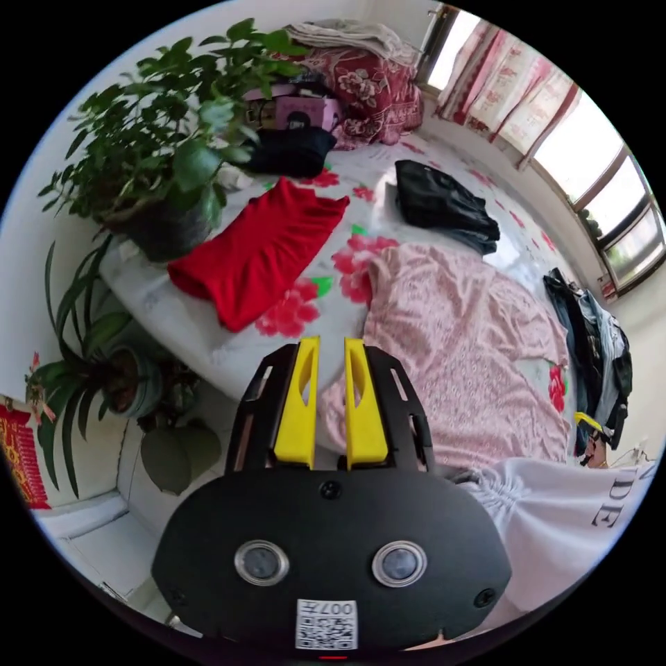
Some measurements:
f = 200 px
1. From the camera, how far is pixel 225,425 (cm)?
88.2
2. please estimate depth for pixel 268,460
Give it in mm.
57
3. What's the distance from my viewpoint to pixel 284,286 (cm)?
29.8
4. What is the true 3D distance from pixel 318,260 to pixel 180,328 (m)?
0.264
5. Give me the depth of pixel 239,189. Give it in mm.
360
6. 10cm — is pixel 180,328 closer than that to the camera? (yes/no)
No
